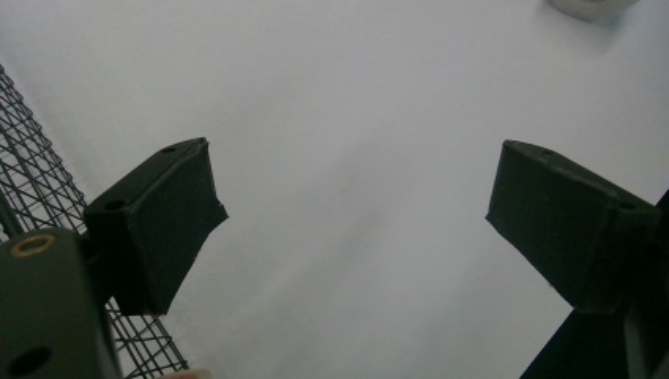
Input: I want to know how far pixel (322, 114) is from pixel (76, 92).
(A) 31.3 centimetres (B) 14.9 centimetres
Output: (B) 14.9 centimetres
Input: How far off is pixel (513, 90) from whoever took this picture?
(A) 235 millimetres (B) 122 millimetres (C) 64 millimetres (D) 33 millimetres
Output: (A) 235 millimetres
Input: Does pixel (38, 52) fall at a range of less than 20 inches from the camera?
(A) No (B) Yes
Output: (B) Yes
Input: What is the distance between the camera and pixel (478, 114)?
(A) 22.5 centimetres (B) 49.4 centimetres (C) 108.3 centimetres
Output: (A) 22.5 centimetres
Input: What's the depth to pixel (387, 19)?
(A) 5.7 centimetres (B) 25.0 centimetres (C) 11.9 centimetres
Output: (B) 25.0 centimetres
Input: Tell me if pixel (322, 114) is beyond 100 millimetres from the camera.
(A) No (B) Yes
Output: (B) Yes
